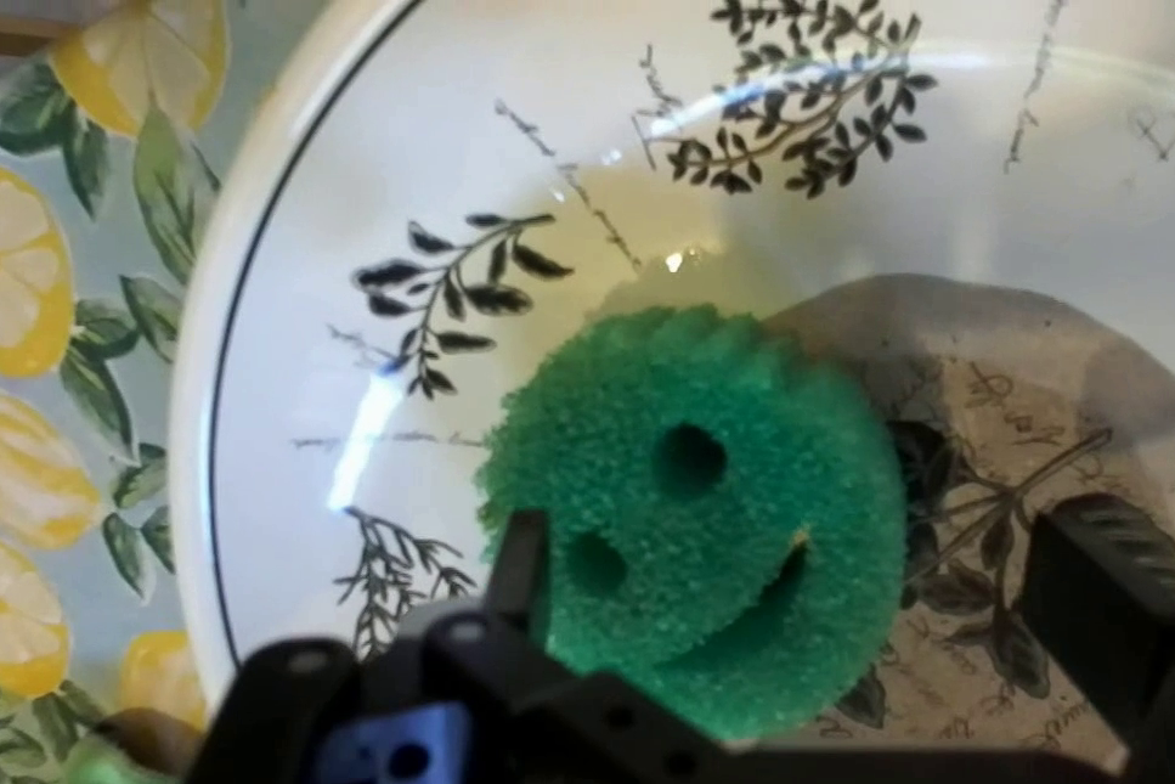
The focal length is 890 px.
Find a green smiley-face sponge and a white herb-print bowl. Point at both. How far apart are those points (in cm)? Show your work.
Green smiley-face sponge: pixel (684, 534), depth ~ 17.7 cm
White herb-print bowl: pixel (271, 389), depth ~ 21.4 cm
Gap across the image ~ 10.2 cm
Depth gap = 21.4 - 17.7 = 3.7 cm
Distance = sqrt(gap across the image**2 + depth gap**2) = sqrt(10.2**2 + 3.7**2) = 10.9 cm
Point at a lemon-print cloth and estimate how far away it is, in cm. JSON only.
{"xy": [13, 473], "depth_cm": 34.9}
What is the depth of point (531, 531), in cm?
14.5
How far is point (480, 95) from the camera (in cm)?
18.4
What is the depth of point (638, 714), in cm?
9.2
